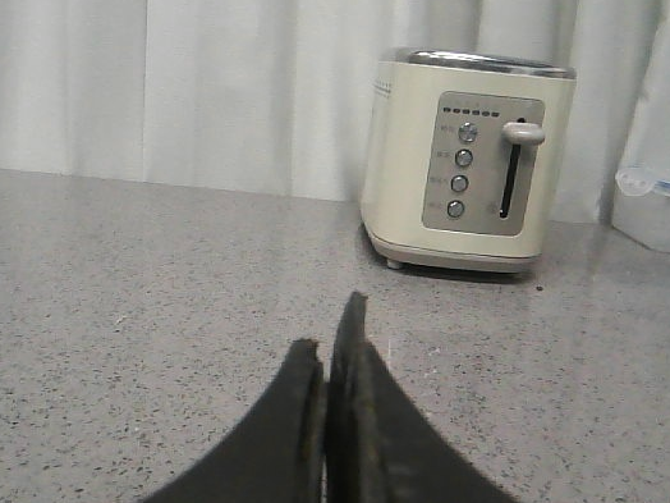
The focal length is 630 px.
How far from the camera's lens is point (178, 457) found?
0.272 meters

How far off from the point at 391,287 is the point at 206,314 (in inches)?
6.10

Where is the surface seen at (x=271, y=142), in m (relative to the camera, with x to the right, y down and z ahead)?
(-0.077, -0.132, 0.758)

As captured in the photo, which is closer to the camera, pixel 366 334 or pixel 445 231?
pixel 366 334

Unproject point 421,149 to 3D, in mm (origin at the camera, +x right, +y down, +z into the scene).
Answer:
(68, -81, 493)

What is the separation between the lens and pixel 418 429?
87 mm

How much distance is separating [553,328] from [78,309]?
1.061ft

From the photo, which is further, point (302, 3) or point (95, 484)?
point (302, 3)

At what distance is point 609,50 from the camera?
71.7cm

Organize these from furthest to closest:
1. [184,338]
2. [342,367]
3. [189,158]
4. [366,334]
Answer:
[189,158] > [366,334] > [184,338] > [342,367]

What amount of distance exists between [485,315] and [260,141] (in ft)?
1.315

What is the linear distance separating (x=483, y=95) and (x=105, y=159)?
485mm

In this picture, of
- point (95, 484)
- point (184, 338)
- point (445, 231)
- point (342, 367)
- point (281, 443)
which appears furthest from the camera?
point (445, 231)

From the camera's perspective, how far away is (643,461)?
0.302 m

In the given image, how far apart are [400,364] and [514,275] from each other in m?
0.226

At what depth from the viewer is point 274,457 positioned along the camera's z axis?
0.077 m

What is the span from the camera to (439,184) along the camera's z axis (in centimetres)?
49.9

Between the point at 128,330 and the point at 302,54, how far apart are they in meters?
0.447

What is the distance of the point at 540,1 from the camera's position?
2.391ft

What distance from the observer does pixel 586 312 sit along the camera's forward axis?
48.7cm

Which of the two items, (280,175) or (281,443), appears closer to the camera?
(281,443)

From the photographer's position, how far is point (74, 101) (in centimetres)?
74.1

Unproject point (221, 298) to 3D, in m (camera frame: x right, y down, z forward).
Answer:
(-0.080, 0.033, 0.445)
